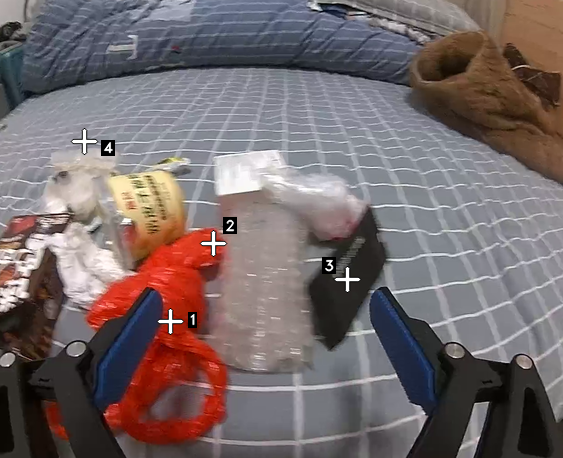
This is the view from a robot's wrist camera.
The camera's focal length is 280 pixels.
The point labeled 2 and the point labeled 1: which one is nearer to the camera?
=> The closer one is the point labeled 1.
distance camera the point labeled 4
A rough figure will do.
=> Depth: 395 millimeters.
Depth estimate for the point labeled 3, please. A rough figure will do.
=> 199 millimeters or so.
